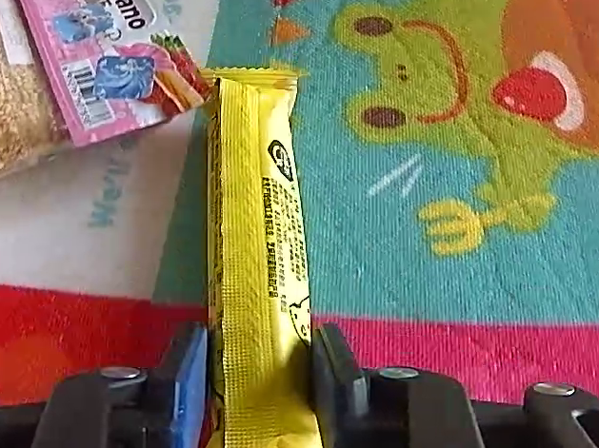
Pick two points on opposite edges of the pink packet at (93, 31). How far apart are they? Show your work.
Actual span ≈ 4.3 cm
Edge pixels: (38, 53), (153, 9)
Apparent span = sqrt((153 - 38)^2 + (53 - 9)^2) = 123 px
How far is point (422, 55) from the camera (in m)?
0.249
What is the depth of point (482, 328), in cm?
17.9
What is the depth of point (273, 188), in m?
0.145
